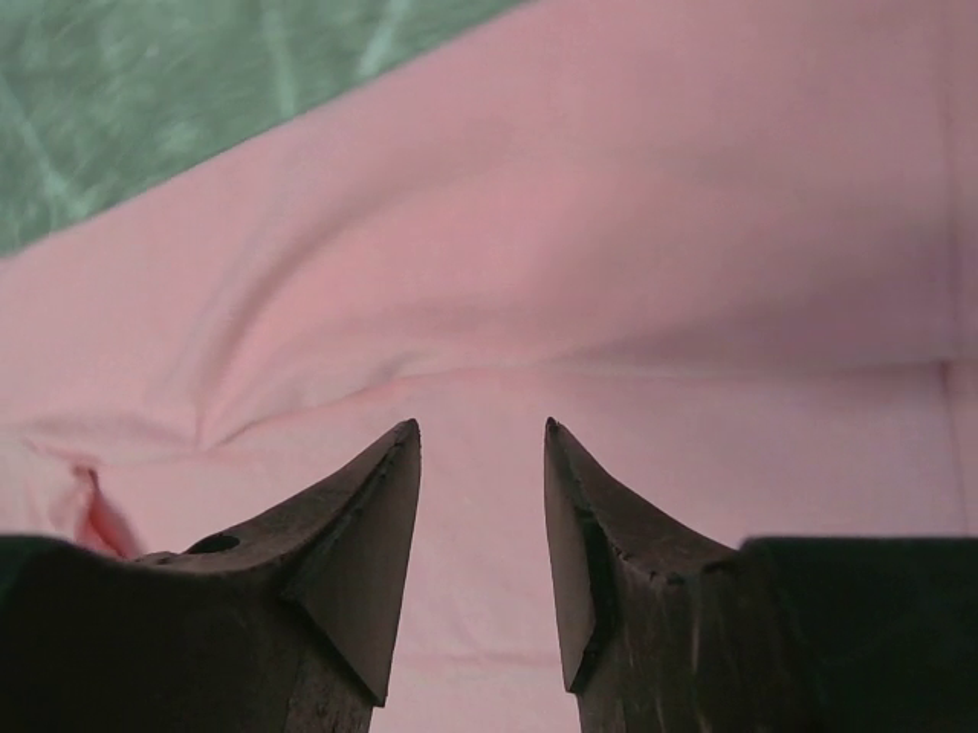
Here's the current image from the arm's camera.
Prompt: Is the pink cloth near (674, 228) leftwards compared to the claw?
Response: No

Prompt: Along the tool's pointing axis, how far past the tip is the pink cloth? A rough figure will do. Tell me briefly.
Response: Estimated 5 centimeters.

